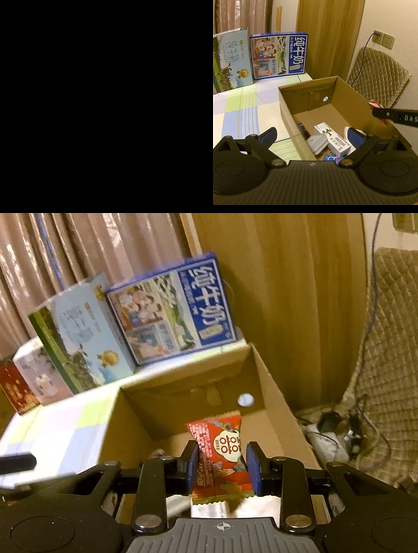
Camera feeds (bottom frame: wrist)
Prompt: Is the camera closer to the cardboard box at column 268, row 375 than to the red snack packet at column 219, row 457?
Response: Nope.

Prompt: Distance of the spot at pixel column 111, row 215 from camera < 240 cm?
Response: Yep.

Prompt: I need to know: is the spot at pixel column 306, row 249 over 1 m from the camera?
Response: Nope.

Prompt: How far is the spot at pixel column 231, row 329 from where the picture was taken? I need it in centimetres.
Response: 62.5 cm.

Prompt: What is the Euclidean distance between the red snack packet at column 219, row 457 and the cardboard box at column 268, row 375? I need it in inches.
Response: Best guess: 7.1 in.

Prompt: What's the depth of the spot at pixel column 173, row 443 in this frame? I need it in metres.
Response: Depth: 0.431 m.

